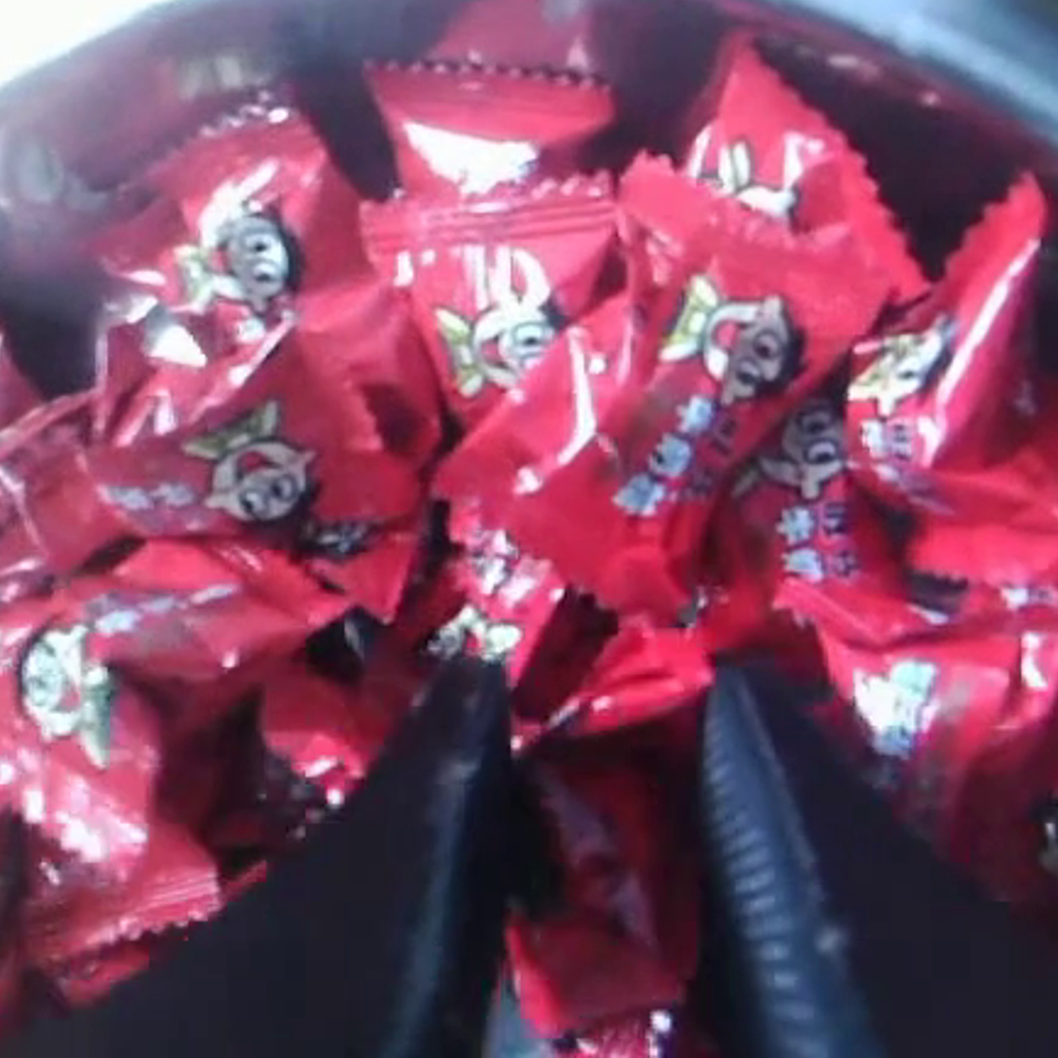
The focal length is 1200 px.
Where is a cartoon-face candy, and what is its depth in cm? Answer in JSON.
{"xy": [746, 343], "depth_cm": 12.0}
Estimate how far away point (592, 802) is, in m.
0.12
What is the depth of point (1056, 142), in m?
0.10
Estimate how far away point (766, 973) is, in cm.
10.0
